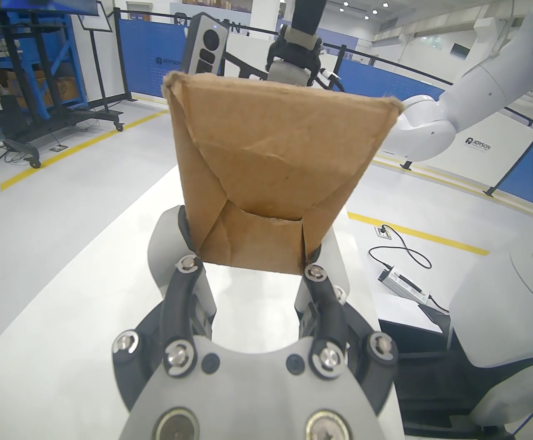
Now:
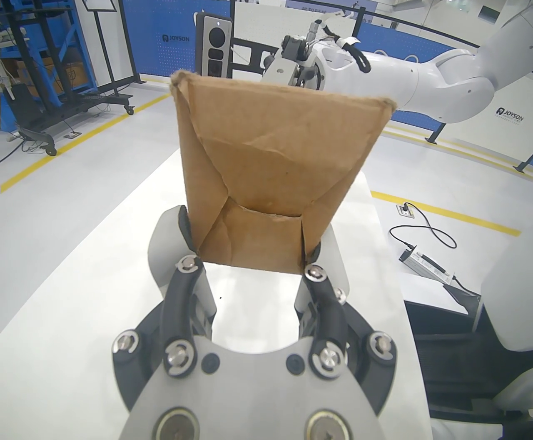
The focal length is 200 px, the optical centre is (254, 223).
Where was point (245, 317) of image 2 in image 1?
[230, 339]
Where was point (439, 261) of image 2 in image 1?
[416, 280]
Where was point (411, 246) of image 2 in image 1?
[389, 267]
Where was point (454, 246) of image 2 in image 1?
[429, 266]
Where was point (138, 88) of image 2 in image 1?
[128, 105]
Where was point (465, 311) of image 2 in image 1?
[439, 330]
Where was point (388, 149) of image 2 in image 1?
[366, 174]
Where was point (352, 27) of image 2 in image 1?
[334, 64]
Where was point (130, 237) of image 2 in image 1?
[119, 258]
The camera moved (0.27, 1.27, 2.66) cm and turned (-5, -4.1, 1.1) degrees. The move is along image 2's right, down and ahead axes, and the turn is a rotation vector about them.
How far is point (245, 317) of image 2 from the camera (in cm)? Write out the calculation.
In image 1: (230, 339)
Lens distortion: small
With the camera's turn undone = (230, 339) rotated by (5, 4.1, -1.1) degrees = (247, 316)
Parallax in x = 247 - 245 = 2 px, too small to triangulate
Depth ~ 29.9 cm
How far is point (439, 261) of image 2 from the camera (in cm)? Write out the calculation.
In image 1: (416, 280)
Lens distortion: too large to triangulate
Depth ~ 119.7 cm
